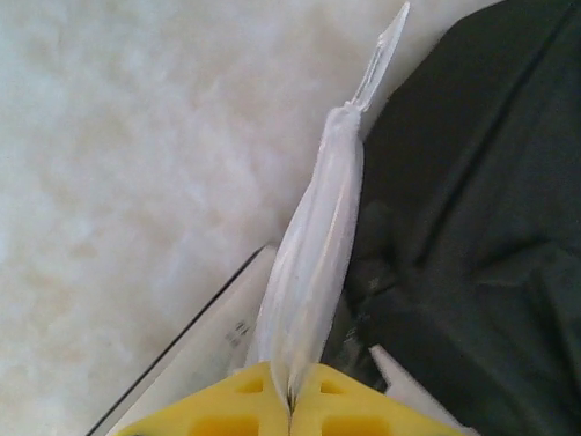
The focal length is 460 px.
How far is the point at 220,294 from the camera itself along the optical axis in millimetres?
289

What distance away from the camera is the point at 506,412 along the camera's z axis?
0.949 ft

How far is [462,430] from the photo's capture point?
0.387 metres

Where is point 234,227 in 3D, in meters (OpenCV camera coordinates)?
(-0.037, 0.006, 0.296)

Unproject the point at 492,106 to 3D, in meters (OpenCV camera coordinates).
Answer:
(0.118, -0.065, 0.266)

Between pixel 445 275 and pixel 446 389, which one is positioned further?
pixel 446 389

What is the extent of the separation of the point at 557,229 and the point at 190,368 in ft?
0.802

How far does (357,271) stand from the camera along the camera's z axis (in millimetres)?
288

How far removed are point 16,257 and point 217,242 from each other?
0.364ft

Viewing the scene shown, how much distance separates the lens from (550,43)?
0.291 m

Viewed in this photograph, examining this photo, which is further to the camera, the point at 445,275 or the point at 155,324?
the point at 155,324

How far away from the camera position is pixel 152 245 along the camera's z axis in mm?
268

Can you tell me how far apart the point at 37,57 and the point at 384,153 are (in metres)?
0.212

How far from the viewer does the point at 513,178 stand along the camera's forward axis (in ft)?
0.890

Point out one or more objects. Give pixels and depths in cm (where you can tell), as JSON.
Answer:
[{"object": "long clear plastic pouch", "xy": [317, 255]}, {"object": "backpack", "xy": [514, 231], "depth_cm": 26.9}, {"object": "white flat sheet", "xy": [201, 347], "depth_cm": 28.0}]

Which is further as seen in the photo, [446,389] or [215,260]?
[446,389]

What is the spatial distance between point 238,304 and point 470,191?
156 mm

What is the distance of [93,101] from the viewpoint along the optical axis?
0.839 feet
